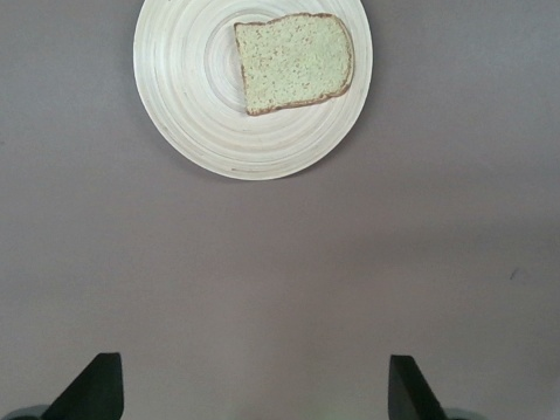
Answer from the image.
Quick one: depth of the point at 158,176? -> about 25.3 in
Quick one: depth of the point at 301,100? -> about 22.8 in
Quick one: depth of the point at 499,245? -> about 25.6 in
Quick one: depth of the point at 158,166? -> about 25.2 in
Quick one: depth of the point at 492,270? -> about 25.9 in
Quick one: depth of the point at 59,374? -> about 27.7 in
